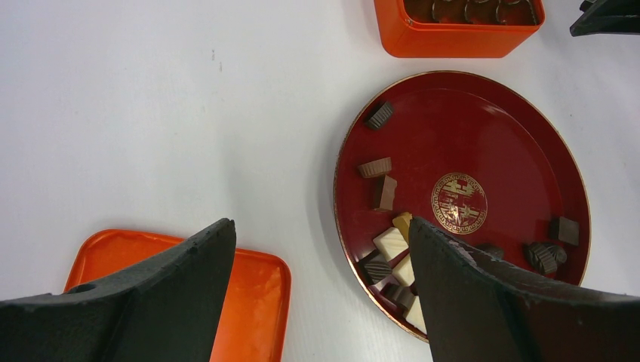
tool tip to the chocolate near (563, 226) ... 35cm.
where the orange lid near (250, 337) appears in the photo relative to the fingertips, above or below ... Below.
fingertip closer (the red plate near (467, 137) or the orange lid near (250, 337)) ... The orange lid.
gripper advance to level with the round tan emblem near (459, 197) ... 14cm.
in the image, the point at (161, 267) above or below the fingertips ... Below.
